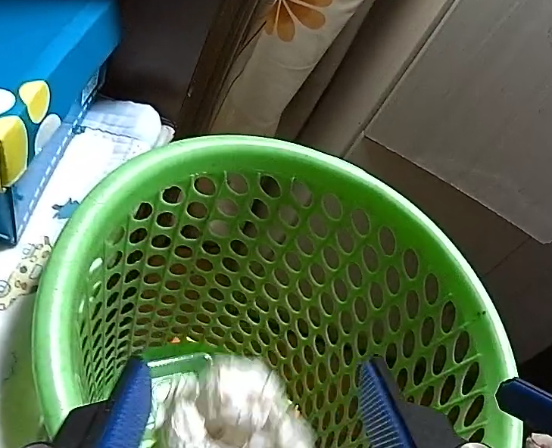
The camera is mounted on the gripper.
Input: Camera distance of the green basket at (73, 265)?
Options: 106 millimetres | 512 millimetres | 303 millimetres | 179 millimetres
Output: 179 millimetres
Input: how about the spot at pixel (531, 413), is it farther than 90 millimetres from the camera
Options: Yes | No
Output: Yes
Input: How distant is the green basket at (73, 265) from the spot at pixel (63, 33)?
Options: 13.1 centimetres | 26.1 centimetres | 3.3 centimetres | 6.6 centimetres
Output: 13.1 centimetres
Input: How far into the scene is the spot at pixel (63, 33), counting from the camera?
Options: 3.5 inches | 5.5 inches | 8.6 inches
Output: 8.6 inches
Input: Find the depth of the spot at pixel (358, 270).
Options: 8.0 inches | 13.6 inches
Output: 13.6 inches
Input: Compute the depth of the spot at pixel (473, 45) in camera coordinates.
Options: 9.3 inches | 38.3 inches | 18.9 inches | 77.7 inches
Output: 18.9 inches
